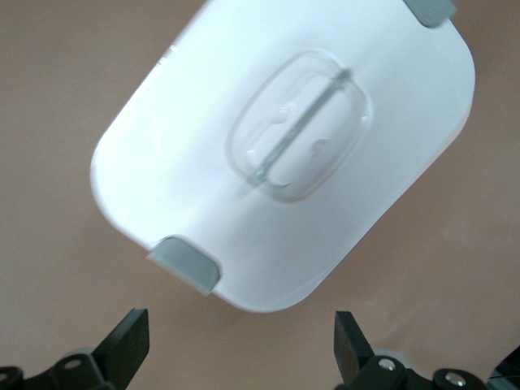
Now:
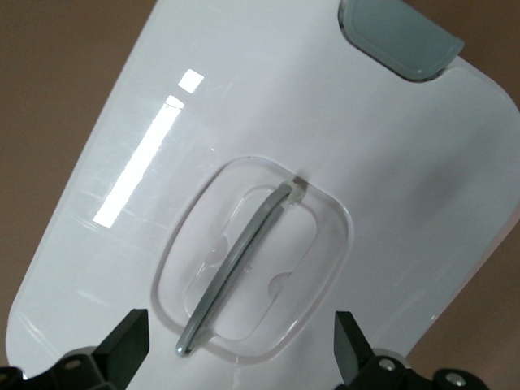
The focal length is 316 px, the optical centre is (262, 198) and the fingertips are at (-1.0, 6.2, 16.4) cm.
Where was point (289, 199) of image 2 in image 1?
[338, 87]
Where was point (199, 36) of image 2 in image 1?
out of view
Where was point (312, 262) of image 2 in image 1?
[342, 136]
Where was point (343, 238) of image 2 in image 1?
[364, 123]
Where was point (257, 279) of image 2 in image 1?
[306, 140]
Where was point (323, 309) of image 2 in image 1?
[340, 171]
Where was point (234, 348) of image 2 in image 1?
[277, 191]
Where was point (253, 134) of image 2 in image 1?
[325, 35]
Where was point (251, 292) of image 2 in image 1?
[299, 149]
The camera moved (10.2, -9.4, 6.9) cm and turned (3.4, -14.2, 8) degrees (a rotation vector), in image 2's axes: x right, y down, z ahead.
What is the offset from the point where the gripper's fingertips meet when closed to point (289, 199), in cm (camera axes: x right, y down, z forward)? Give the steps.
Match in image 1: (338, 87)
Lens distortion: small
Corrected for the turn = (338, 87) rotated by (-3.4, 14.2, -8) degrees = (408, 83)
Shift in x = 408 - 289 = 119 px
Pixels from centre = 408 - 262 = 146 px
Depth = (focal length * move right - pixels from centre * move ahead) / shift = (316 * 10.2 - 146 * 6.9) / 119 = (3223.2 - 1007.4) / 119 = 2215.8 / 119 = 18.6 cm
Right of the camera = (x - centre x) * depth / focal length = (289 - 262) * 18.6 / 316 = 1.6 cm
Down from the camera = (y - centre y) * depth / focal length = (199 - 198) * 18.6 / 316 = 0.1 cm
Offset = (right, down, depth) - fingertips = (1.6, 0.1, 18.6) - (-1.0, 6.2, 16.4) = (2.6, -6.1, 2.2) cm
Is that point where the fingertips would close? no
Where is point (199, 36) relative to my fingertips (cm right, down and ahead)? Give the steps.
Match in image 1: out of view, so can't triangulate
Depth ~ 17.2 cm
Right of the camera = (x - centre x) * depth / focal length = (199 - 262) * 17.2 / 316 = -3.4 cm
Down from the camera = (y - centre y) * depth / focal length = (36 - 198) * 17.2 / 316 = -8.8 cm
Offset = (right, down, depth) - fingertips = (-3.4, -8.8, 17.2) - (-1.0, 6.2, 16.4) = (-2.4, -15.0, 0.8) cm
Is that point where the fingertips would close? no
